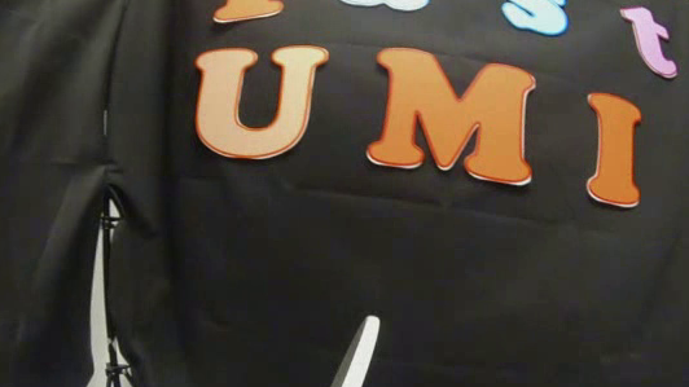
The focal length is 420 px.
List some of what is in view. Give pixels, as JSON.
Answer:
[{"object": "toilet lid", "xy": [351, 372]}]

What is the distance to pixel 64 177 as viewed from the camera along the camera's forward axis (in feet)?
3.185

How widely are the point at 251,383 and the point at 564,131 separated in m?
1.157

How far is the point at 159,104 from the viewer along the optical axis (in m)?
1.191

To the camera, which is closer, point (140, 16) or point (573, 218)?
point (573, 218)

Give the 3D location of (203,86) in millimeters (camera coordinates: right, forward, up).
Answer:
(-395, 1133, 371)

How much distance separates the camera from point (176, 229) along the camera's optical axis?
1169mm

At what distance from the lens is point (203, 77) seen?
3.718ft

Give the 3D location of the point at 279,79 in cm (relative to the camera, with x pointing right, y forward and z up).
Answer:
(-16.7, 107.9, 35.6)

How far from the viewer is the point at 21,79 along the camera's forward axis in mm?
737

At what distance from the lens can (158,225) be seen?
1.239 m

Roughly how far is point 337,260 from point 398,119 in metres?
0.424

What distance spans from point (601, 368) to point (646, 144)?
2.211 feet

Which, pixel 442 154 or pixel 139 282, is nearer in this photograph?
pixel 442 154

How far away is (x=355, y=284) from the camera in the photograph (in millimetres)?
998

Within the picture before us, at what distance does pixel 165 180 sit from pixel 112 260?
0.378 m

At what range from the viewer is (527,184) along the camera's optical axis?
0.930 m
